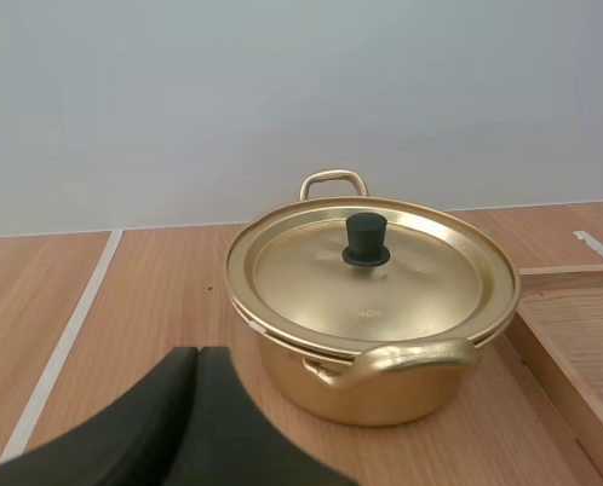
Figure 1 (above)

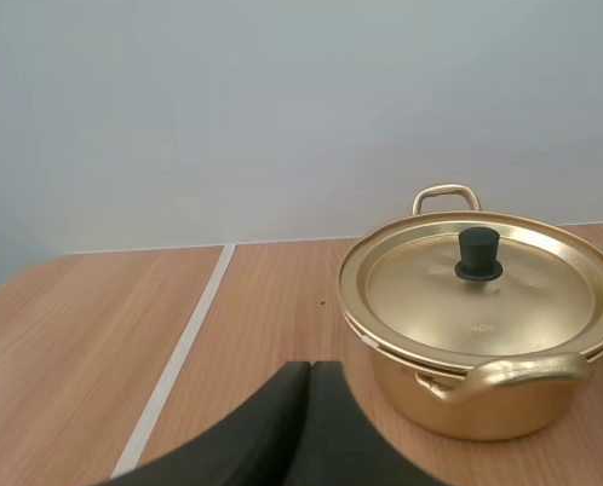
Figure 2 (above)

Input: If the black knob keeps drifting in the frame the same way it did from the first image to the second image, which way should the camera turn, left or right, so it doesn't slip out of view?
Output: right
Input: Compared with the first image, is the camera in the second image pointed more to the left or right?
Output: left
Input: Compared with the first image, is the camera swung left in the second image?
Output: yes
